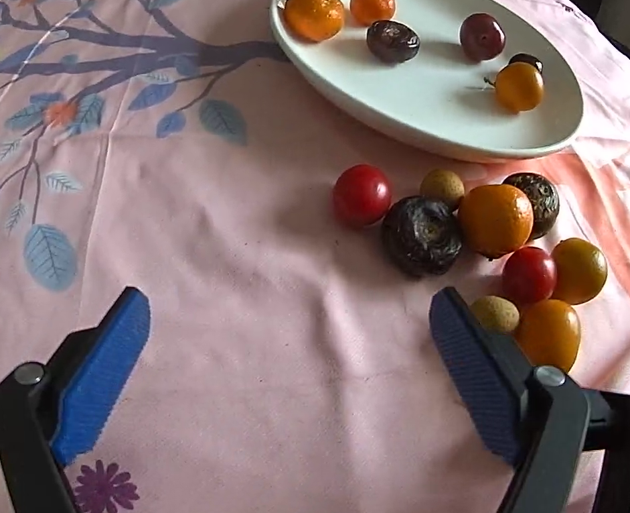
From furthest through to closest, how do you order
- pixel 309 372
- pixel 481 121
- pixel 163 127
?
pixel 481 121, pixel 163 127, pixel 309 372

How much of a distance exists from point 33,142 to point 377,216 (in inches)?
8.22

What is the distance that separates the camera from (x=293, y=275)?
7.55 inches

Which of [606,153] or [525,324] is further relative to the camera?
[606,153]

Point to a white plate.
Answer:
[422,123]

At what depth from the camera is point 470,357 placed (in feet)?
0.314

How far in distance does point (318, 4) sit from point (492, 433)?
27.2cm

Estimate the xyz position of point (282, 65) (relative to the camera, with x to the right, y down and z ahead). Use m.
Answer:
(-0.022, -0.132, 0.264)

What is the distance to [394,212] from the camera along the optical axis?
7.64 inches

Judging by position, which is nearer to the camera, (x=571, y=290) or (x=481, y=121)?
(x=571, y=290)

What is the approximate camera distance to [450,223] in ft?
0.642

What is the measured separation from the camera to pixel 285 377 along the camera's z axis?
0.168 meters

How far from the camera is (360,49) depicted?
281 mm

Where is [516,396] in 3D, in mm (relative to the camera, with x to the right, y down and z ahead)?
(41, 30, 74)

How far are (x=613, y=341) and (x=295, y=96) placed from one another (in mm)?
254

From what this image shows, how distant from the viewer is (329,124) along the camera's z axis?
0.243 m

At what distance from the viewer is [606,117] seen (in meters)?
0.300

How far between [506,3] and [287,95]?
0.346m
